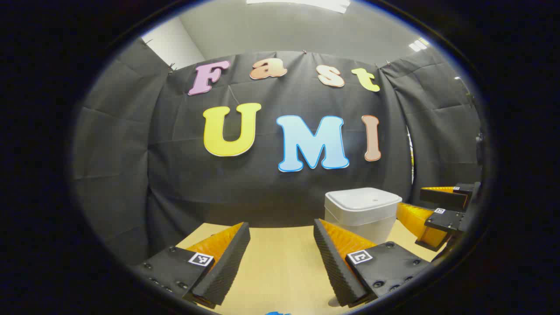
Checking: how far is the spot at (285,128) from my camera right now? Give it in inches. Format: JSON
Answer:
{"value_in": 29.5}
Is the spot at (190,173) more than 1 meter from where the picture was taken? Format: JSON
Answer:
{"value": false}
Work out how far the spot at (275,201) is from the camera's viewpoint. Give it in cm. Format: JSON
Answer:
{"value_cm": 74.4}
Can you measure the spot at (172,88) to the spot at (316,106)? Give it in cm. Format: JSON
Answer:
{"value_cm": 116.2}
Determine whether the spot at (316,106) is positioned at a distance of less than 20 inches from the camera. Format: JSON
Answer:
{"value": false}
